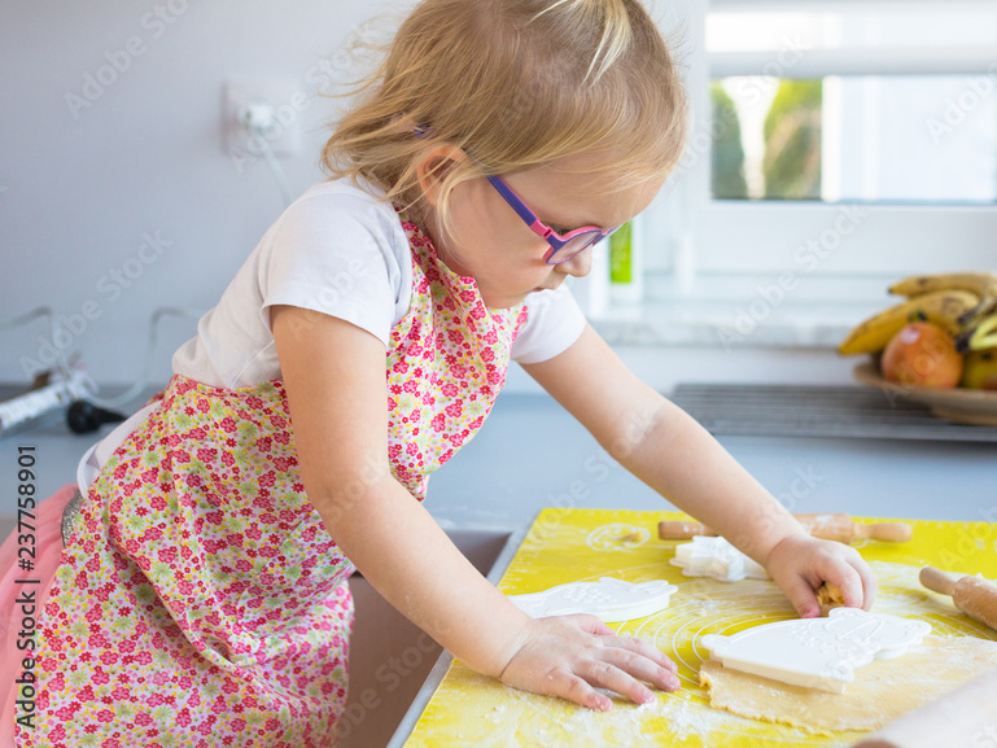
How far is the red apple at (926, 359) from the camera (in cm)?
115.9
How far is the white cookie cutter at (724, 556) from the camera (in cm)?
75.9
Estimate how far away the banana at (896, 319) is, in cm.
124.1
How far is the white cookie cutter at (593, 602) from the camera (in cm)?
69.3
